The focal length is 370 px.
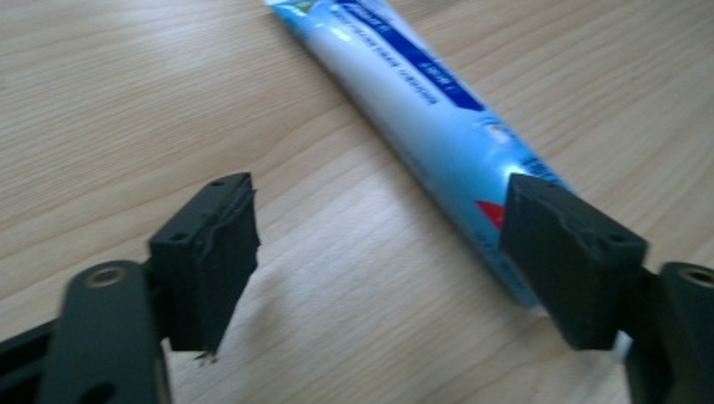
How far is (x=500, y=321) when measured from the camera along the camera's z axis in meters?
0.137

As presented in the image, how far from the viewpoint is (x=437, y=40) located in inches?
7.88

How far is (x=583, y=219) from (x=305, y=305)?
93 mm

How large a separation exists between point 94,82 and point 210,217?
133 mm

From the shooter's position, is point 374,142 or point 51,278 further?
point 374,142

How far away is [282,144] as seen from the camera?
161 mm

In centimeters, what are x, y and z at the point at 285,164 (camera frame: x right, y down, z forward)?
(-3.0, -1.6, 15.6)

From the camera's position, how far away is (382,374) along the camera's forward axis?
0.125 meters

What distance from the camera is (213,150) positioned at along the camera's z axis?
15.6cm

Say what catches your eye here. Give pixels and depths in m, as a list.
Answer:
- tube [421, 109]: 0.139 m

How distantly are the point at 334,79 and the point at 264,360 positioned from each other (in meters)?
0.128

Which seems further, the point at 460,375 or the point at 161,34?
the point at 161,34

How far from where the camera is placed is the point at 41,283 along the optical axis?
0.126m

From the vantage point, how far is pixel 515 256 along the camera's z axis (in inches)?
3.84

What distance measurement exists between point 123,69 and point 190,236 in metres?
0.140

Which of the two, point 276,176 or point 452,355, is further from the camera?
point 276,176

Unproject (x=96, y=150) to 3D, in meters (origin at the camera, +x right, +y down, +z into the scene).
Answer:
(-0.106, -0.021, 0.149)

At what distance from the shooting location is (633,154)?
7.06 inches
